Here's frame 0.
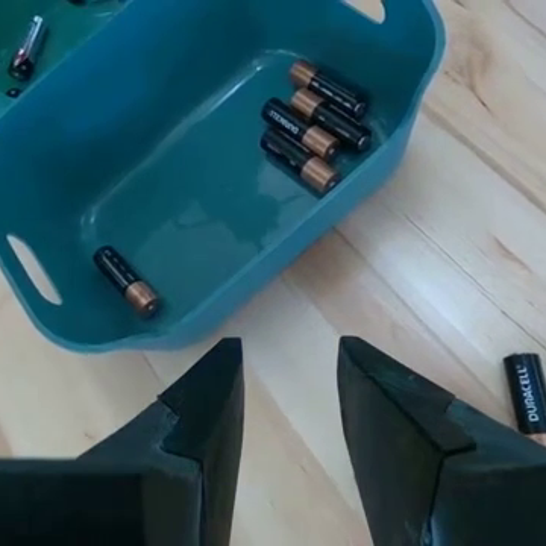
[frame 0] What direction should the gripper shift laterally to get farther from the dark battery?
Left.

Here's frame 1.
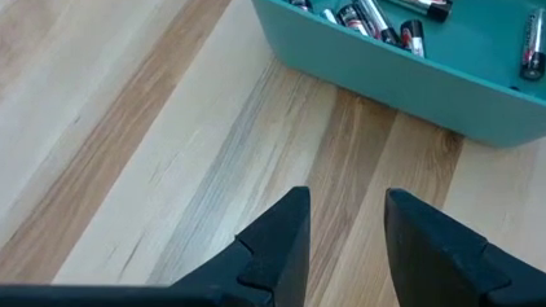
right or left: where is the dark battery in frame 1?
Right.

